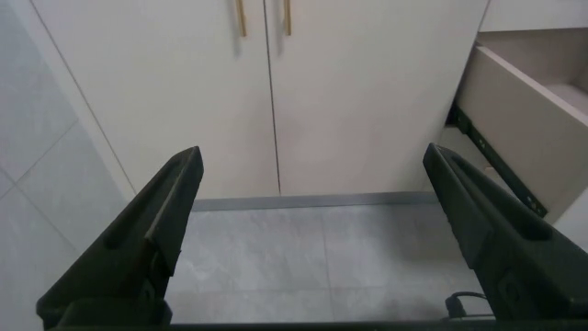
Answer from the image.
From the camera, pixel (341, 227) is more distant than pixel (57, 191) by 0.330 meters.
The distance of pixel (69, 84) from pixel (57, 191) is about 0.221 meters.
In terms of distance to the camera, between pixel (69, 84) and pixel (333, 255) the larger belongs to pixel (333, 255).
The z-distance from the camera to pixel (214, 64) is 0.605 meters.
